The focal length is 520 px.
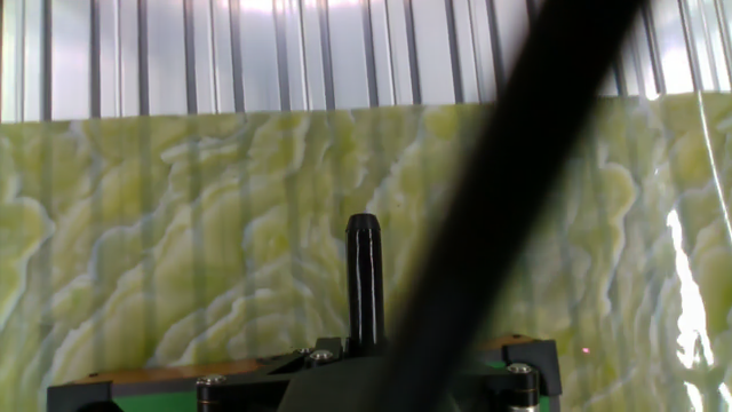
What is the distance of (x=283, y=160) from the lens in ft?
1.498

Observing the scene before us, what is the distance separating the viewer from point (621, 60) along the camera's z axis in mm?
505

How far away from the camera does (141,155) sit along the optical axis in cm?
44.5

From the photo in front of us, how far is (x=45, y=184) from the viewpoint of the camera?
433mm

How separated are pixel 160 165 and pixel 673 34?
0.505 meters

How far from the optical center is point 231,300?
435mm

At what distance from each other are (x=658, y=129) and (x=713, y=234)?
110mm

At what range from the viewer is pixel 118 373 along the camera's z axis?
0.399 metres

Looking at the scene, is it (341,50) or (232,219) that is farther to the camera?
(341,50)

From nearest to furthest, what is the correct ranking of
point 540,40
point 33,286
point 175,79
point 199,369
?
point 199,369 → point 33,286 → point 175,79 → point 540,40

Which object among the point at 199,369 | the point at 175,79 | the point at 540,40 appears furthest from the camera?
the point at 540,40

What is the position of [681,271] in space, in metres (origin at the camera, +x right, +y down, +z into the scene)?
(0.286, 0.054, 0.478)

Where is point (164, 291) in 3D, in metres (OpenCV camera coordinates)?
(-0.171, 0.064, 0.430)

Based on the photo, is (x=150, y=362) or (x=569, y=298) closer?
(x=150, y=362)

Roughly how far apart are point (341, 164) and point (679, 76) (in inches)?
13.60

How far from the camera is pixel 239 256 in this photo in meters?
0.441

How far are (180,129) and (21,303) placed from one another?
0.189 m

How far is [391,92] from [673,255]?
11.85 inches

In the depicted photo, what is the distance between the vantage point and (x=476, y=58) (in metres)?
0.491

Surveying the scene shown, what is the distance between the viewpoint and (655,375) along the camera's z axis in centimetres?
46.2

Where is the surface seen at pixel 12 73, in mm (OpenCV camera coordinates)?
(-310, -121, 446)

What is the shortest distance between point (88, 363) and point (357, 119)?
0.302 m

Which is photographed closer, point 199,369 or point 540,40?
point 199,369
